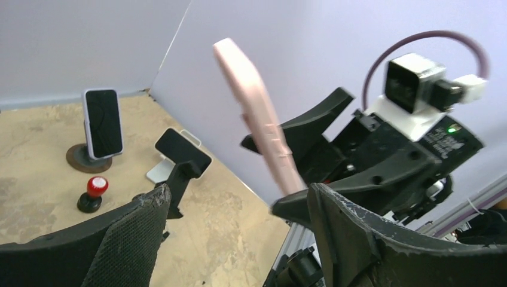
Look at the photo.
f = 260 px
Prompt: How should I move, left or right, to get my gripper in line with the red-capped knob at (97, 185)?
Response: For the red-capped knob at (97, 185), it's left.

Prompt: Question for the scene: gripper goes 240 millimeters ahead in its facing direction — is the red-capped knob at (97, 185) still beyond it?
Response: No

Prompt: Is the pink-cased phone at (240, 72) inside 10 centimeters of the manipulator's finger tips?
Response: Yes

